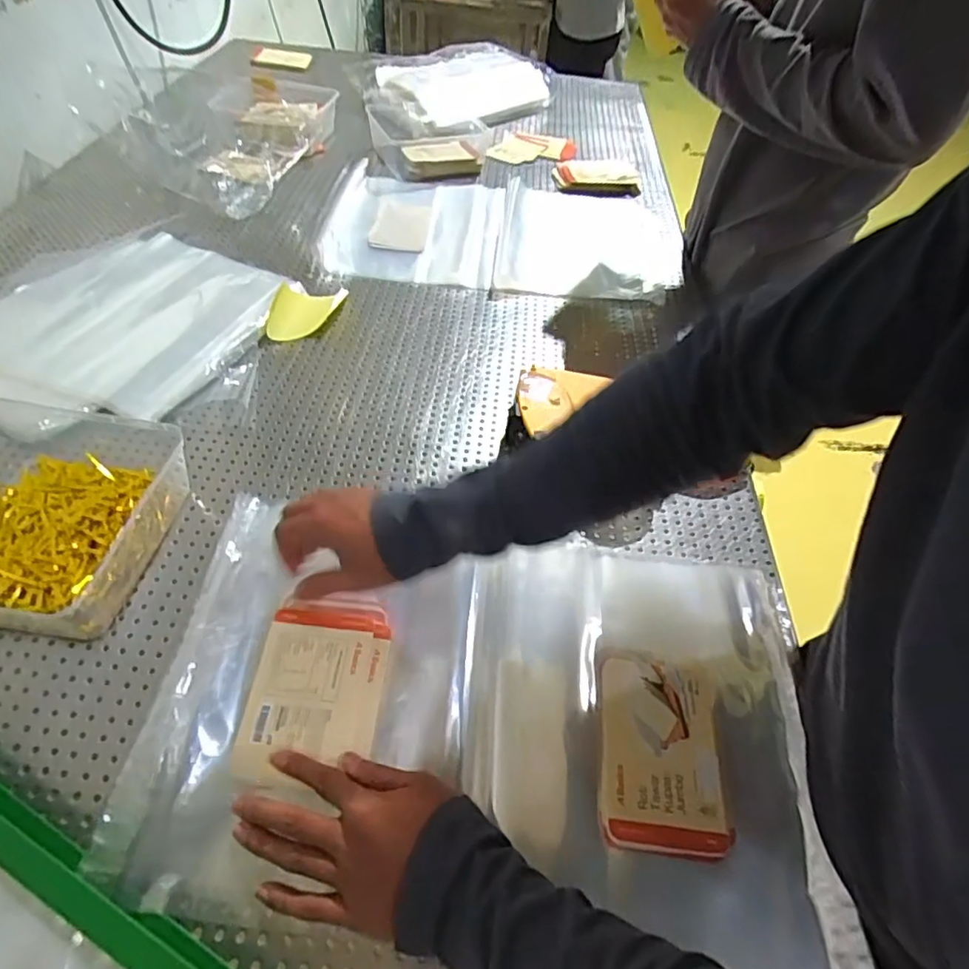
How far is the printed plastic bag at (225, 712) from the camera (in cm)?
45.1
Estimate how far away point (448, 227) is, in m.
0.92
